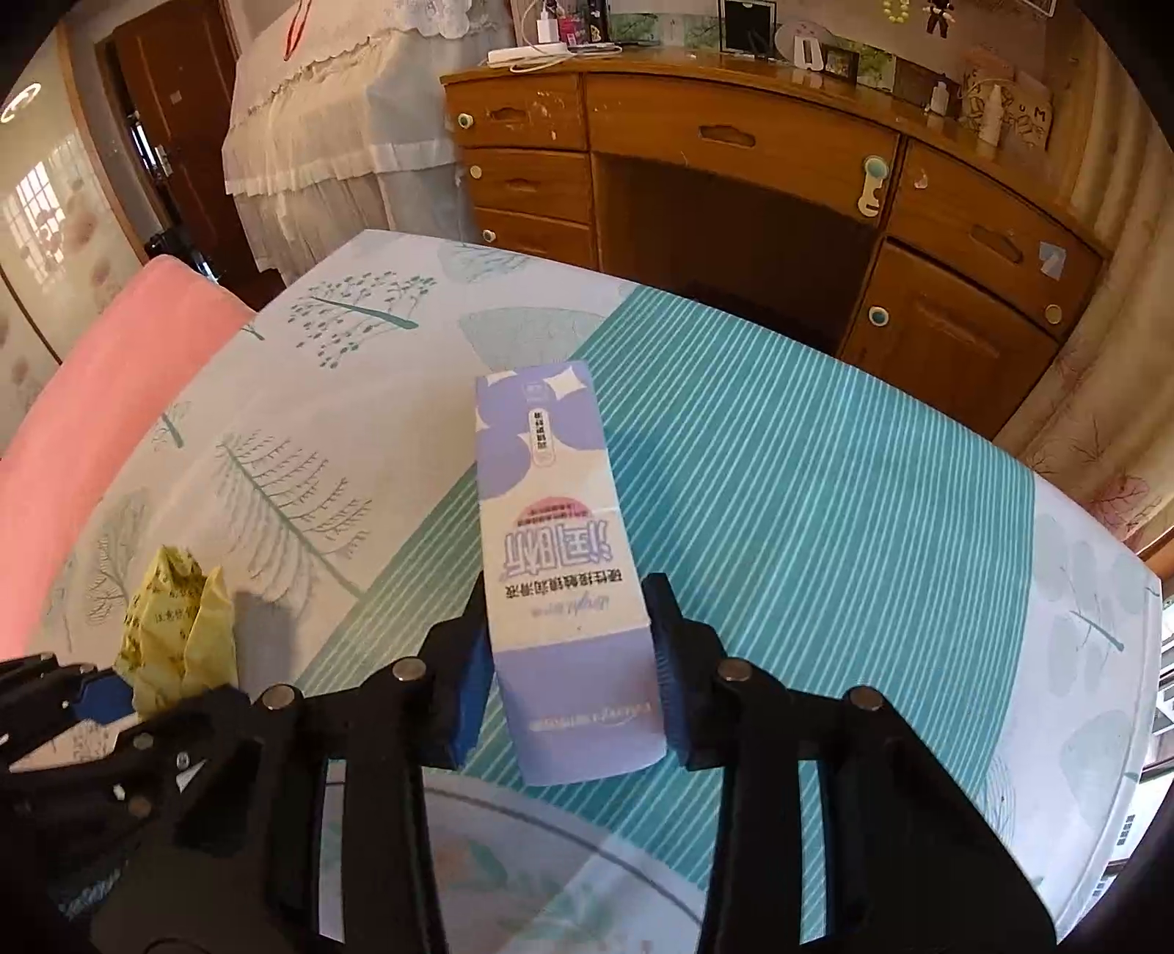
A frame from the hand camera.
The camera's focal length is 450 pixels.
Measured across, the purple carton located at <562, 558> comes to 3 cm.
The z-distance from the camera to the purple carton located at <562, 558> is 10 cm.
